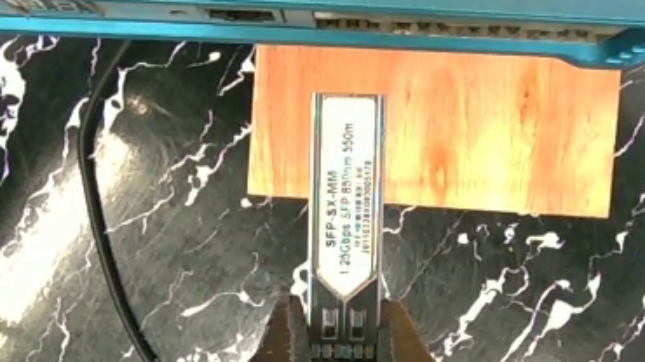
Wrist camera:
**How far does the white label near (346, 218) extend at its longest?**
3.7 centimeters

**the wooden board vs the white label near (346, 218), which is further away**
the wooden board

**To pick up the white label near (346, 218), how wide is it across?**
1.1 centimeters

